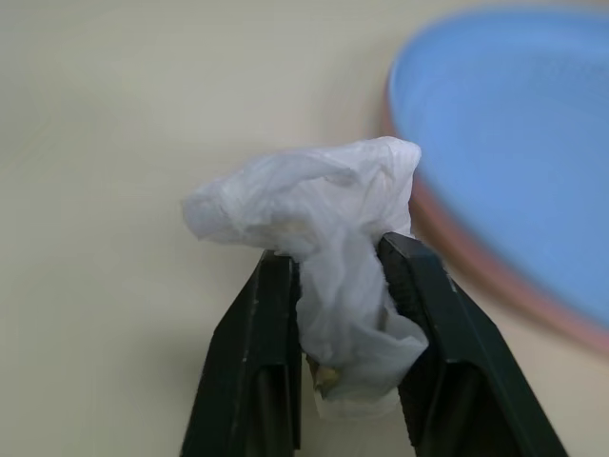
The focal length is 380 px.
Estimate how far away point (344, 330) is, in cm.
6.5
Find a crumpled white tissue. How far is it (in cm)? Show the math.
Pixel: (324, 219)
Endpoints: (297, 150), (335, 416)
Apparent size = √((335 − 297)² + (416 − 150)²) = 269 px
Real size ≈ 5.4 cm
Depth = focal length × real size ÷ apparent size = 380 × 5.4 ÷ 269 = 7.6 cm
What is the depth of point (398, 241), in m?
0.081
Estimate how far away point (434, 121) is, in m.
0.175
